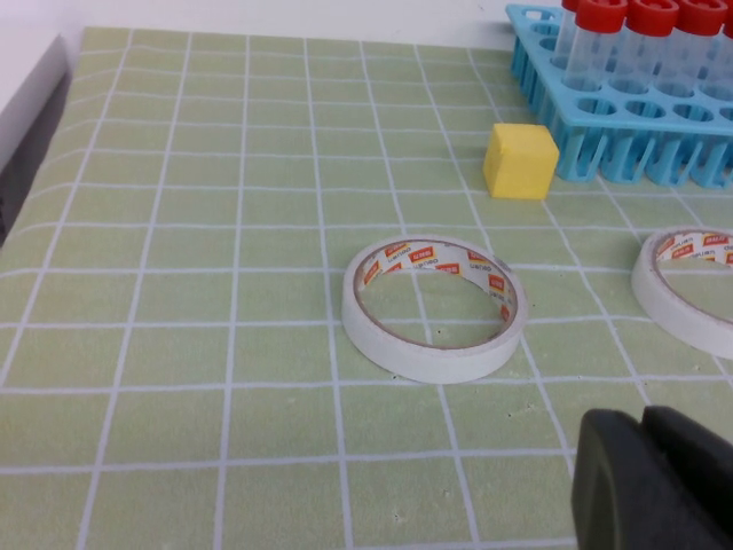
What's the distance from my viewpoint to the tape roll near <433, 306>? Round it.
Roughly 40 centimetres from the viewpoint.

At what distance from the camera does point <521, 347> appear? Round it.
38 centimetres, roughly.

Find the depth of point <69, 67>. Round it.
It's about 66 centimetres away.

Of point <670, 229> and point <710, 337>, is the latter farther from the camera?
no

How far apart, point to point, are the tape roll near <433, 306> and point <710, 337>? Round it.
About 15 centimetres.

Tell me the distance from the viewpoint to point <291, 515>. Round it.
29 centimetres.

